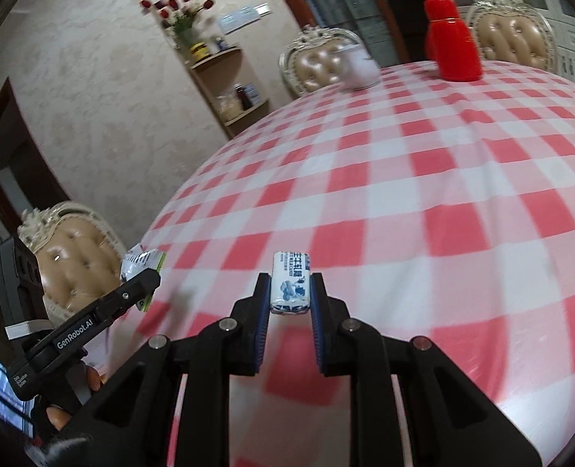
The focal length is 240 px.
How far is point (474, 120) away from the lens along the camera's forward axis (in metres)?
0.242

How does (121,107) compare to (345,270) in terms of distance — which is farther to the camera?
(121,107)

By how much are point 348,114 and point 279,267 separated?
1.527ft

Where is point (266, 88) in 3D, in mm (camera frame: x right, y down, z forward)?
(-129, -869, 1221)

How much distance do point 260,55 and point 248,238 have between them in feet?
4.400

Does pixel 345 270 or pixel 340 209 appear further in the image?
pixel 340 209

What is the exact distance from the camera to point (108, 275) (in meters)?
0.683

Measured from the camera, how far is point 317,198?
0.281 meters

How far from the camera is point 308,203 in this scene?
28.3 centimetres

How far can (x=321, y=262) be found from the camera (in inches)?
8.14

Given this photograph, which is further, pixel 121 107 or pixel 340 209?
pixel 121 107

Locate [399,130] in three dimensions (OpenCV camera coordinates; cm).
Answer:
(17.7, -15.9, 31.3)

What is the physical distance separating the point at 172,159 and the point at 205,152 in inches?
6.94

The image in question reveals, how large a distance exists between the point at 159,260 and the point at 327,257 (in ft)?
0.499

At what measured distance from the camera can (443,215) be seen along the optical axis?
174mm

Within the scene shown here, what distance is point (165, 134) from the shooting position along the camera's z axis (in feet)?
3.105

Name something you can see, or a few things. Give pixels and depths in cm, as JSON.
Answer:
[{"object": "small blue-and-white candy", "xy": [290, 282], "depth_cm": 11.5}]

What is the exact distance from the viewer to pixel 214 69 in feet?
3.415
